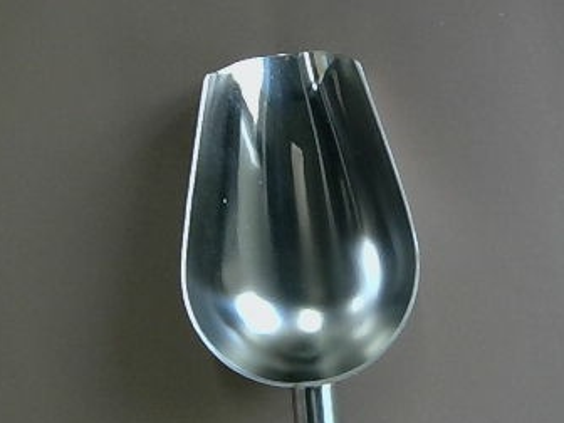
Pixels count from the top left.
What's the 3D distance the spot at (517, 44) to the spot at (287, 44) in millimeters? About 106 mm
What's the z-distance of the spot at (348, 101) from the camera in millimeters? About 333 mm
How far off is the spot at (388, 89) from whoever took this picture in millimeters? About 352 mm
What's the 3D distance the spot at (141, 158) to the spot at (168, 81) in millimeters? About 38 mm
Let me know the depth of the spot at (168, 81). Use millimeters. About 364 mm
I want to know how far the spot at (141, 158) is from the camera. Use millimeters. About 365 mm
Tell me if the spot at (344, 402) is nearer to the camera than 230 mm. No
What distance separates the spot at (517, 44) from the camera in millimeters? About 344 mm
